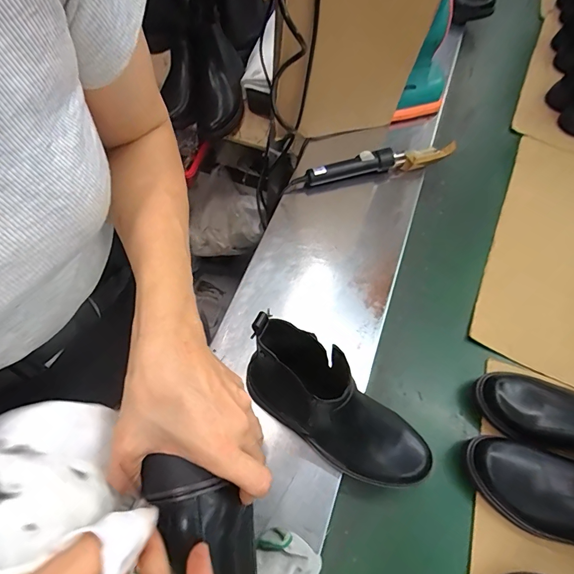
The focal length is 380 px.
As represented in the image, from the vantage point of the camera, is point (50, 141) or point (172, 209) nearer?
point (50, 141)

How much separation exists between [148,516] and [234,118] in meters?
0.81

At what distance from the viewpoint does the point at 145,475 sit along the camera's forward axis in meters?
0.25

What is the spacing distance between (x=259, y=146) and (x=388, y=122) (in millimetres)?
273

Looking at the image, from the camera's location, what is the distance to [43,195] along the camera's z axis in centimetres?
20.3

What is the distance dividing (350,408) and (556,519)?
0.943 feet

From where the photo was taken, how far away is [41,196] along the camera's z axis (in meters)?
0.20

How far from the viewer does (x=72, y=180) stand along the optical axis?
214 millimetres

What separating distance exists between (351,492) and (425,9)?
719 millimetres

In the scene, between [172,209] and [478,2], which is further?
[478,2]

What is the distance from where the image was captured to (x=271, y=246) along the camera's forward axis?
637 millimetres

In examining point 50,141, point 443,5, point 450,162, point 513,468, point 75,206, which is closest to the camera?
point 50,141

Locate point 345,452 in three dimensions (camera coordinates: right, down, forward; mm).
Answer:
(70, 199, 460)

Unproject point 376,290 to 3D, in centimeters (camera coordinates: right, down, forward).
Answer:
(14.2, 0.6, 61.0)

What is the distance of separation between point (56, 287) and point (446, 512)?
1.773 ft

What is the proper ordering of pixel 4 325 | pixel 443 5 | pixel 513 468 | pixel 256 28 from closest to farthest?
pixel 4 325
pixel 513 468
pixel 443 5
pixel 256 28

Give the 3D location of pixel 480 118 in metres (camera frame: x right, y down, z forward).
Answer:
(0.486, -0.426, 0.972)

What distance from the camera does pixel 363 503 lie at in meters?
0.50

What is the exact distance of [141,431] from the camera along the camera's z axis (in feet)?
0.78

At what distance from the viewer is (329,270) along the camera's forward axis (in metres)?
0.62

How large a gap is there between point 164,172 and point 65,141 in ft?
0.39

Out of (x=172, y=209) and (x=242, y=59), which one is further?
(x=242, y=59)

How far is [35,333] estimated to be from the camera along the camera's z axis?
11.69 inches
